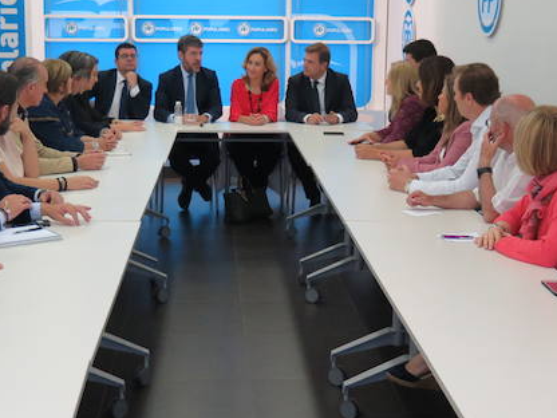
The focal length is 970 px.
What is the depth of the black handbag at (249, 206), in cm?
764.8
